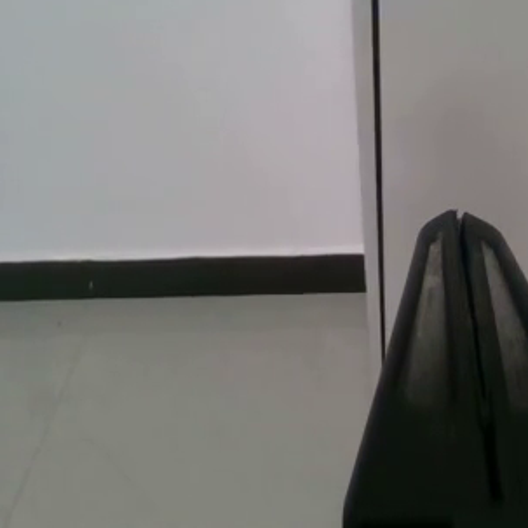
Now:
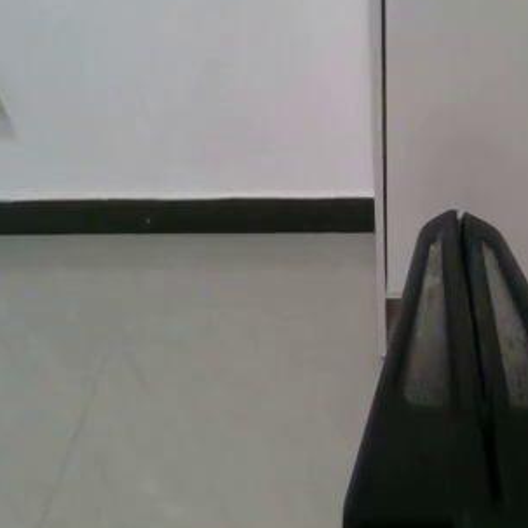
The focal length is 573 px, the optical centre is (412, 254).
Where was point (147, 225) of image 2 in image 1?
[88, 290]
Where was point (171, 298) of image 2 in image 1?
[114, 389]
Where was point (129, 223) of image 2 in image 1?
[67, 288]
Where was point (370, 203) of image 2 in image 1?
[359, 257]
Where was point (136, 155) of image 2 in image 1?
[67, 210]
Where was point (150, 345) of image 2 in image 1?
[83, 456]
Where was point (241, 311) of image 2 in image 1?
[201, 405]
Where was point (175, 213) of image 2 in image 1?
[121, 276]
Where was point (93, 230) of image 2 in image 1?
[22, 297]
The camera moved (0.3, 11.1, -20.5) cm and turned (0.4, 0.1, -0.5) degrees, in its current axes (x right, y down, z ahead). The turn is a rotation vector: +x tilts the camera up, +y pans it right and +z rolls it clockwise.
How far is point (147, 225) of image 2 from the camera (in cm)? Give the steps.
Match in image 1: (88, 290)
Lens distortion: small
Corrected for the turn = (88, 290) rotated by (-0.4, -0.1, 0.5) degrees = (86, 291)
Shift in y = 291 - 225 = 66 px
Pixels from centre = 291 - 254 = 37 px
Depth = (focal length · move down - pixels from centre · move ahead) / shift = (573 · 11.1 - 37 · (-20.5)) / 66 = (6360.3 - (-758.5)) / 66 = 7118.8 / 66 = 107.9 cm
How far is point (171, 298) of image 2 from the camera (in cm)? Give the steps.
Match in image 1: (114, 389)
Lens distortion: small
Corrected for the turn = (114, 389) rotated by (-0.4, -0.1, 0.5) degrees = (111, 391)
Shift in y = 391 - 298 = 93 px
Pixels from centre = 391 - 254 = 137 px
Depth = (focal length · move down - pixels from centre · move ahead) / shift = (573 · 11.1 - 137 · (-20.5)) / 93 = (6360.3 - (-2808.5)) / 93 = 9168.8 / 93 = 98.6 cm
